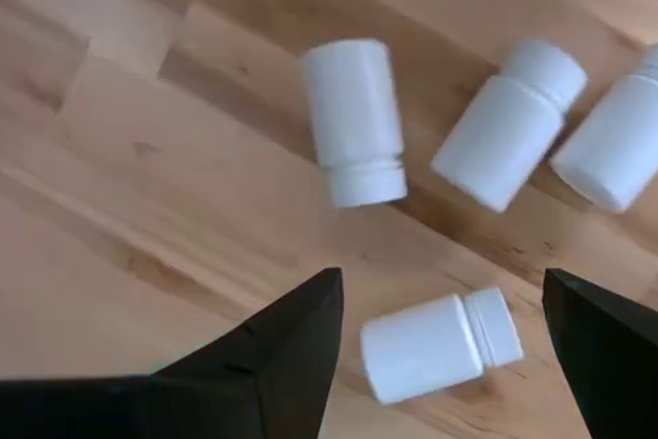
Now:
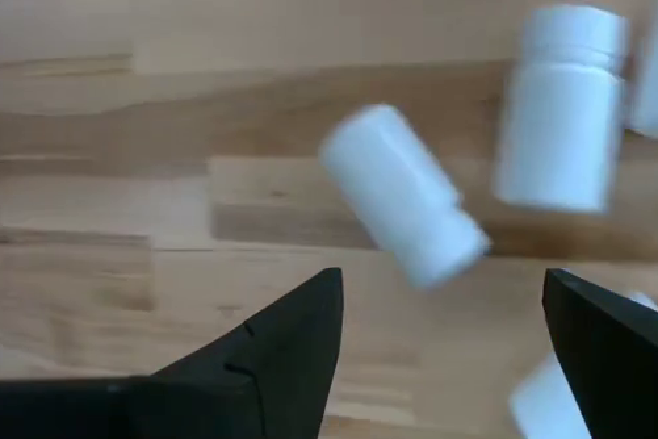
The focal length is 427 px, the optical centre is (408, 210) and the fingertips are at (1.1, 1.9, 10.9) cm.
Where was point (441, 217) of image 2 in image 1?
[382, 159]
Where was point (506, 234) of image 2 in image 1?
[422, 199]
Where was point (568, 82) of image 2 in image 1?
[529, 106]
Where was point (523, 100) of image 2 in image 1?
[489, 101]
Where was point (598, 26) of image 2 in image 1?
[569, 76]
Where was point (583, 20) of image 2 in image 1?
[562, 66]
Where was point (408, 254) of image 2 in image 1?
[340, 177]
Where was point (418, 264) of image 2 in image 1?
[344, 189]
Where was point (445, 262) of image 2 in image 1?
[371, 198]
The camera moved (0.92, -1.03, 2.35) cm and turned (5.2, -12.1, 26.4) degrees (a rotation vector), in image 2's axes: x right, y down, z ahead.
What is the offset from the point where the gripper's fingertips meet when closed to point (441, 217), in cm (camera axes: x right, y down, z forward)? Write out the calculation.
Match in image 1: (382, 159)
Lens distortion: small
With the camera's turn undone = (382, 159) rotated by (-5.2, 12.1, -26.4) degrees = (458, 193)
Shift in y = 193 - 217 = -24 px
Pixels from centre = 193 - 210 = -17 px
Depth = (focal length * move down - pixels from centre * move ahead) / shift = (427 * (-1.03) - (-17) * 2.35) / (-24) = (-439.81 - (-39.95)) / (-24) = -399.86 / (-24) = 16.7 cm
Right of the camera = (x - centre x) * depth / focal length = (441 - 408) * 16.7 / 427 = 1.3 cm
Down from the camera = (y - centre y) * depth / focal length = (217 - 210) * 16.7 / 427 = 0.3 cm
From the fingertips = (right, down, depth) - fingertips = (1.3, 0.3, 16.7) - (1.1, 1.9, 10.9) = (0.2, -1.6, 5.8) cm
If I closed now, would that point be between the fingertips? no
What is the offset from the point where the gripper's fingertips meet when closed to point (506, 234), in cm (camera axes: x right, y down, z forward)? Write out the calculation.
Match in image 1: (422, 199)
Lens distortion: small
With the camera's turn undone = (422, 199) rotated by (-5.2, 12.1, -26.4) degrees = (513, 211)
Shift in y = 211 - 234 = -23 px
Pixels from centre = 211 - 210 = 1 px
Depth = (focal length * move down - pixels from centre * move ahead) / shift = (427 * (-1.03) - 1 * 2.35) / (-23) = (-439.81 - 2.35) / (-23) = -442.16 / (-23) = 19.2 cm
Right of the camera = (x - centre x) * depth / focal length = (506 - 408) * 19.2 / 427 = 4.4 cm
Down from the camera = (y - centre y) * depth / focal length = (234 - 210) * 19.2 / 427 = 1.1 cm
From the fingertips = (right, down, depth) - fingertips = (4.4, 1.1, 19.2) - (1.1, 1.9, 10.9) = (3.3, -0.8, 8.3) cm
If I closed now, would that point be between the fingertips? no
